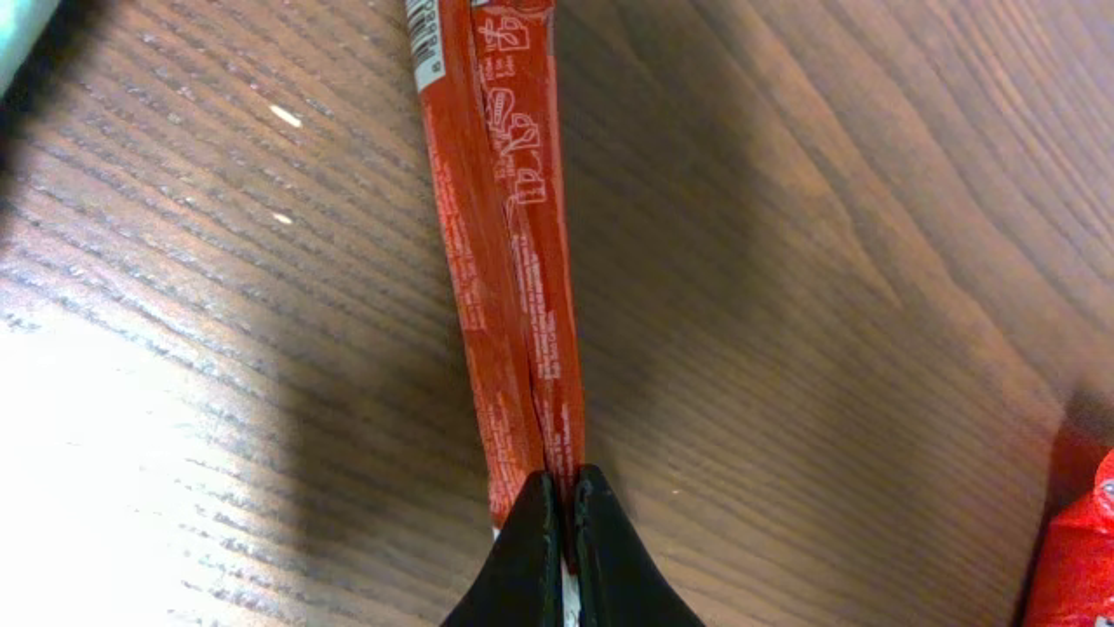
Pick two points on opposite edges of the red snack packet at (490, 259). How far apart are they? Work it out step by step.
Actual size ≈ 2.1 cm
Edge pixels: (449, 263), (566, 254)
Apparent size = √((566 - 449)² + (263 - 254)²) = 117 px
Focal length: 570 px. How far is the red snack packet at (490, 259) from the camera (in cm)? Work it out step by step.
Depth = focal length · actual size / apparent size = 570 · 2.1 / 117 = 10.2 cm
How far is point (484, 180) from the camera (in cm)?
10.3
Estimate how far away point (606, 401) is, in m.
0.129
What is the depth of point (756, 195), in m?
0.143
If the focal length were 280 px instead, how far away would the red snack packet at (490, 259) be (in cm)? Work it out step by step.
Depth = focal length · actual size / apparent size = 280 · 2.1 / 117 = 5.0 cm
